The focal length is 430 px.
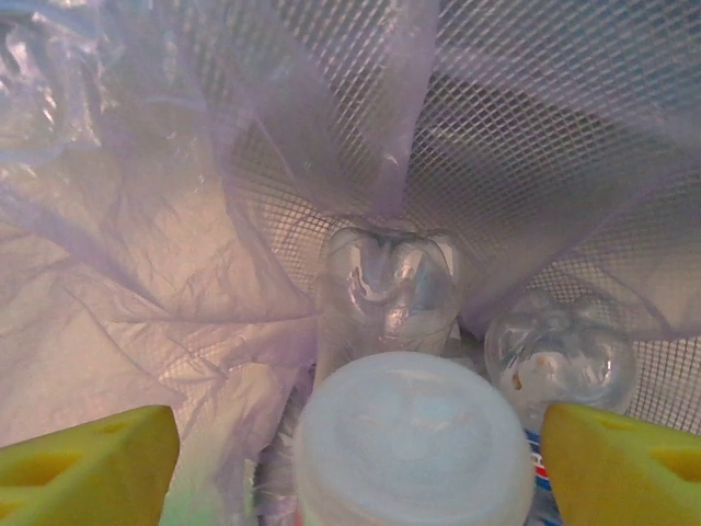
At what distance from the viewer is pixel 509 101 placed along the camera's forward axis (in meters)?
0.132

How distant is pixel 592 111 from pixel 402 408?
0.103 meters

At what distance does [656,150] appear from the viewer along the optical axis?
5.02 inches

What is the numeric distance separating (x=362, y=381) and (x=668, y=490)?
0.061 meters

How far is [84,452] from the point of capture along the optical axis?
6.9 cm

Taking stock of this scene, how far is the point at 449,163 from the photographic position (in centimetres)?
15.5

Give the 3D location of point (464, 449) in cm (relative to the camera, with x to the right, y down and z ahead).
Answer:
(2.4, 4.0, 9.2)

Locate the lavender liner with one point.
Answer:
(164,274)

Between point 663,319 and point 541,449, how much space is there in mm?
111

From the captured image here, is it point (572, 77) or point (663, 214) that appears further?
point (663, 214)

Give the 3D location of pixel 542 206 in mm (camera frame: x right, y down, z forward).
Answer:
(72, -23, 162)

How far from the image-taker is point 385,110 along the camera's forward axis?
13.6 cm

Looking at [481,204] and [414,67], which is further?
[481,204]

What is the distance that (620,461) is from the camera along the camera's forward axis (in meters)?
0.068

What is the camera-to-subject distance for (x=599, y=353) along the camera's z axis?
0.516ft

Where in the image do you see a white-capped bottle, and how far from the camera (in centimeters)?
(414,438), 9.4 centimeters

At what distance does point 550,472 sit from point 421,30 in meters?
0.112

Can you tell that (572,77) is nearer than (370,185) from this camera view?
Yes

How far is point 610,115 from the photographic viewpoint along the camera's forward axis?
12.6cm
